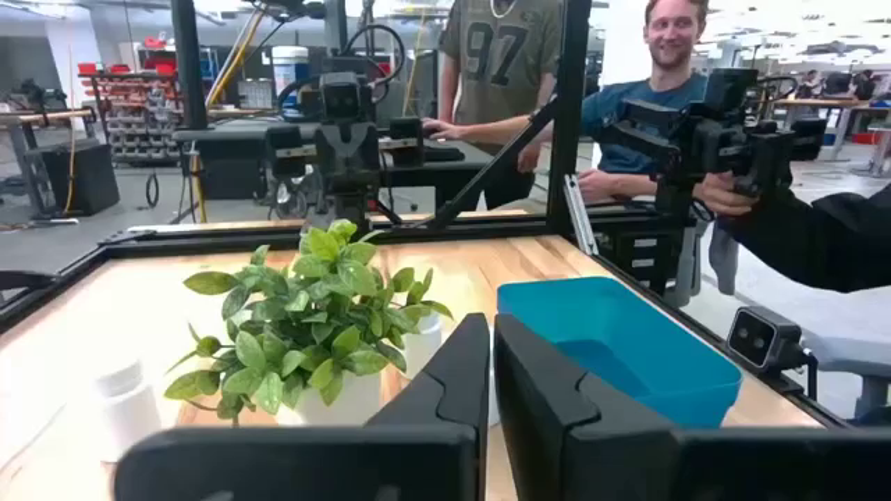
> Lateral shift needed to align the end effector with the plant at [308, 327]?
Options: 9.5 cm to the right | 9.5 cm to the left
9.5 cm to the left
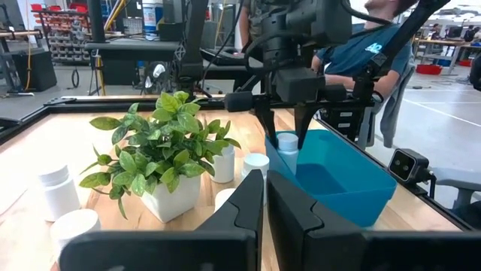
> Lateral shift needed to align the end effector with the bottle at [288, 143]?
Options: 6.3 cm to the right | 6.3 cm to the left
6.3 cm to the right
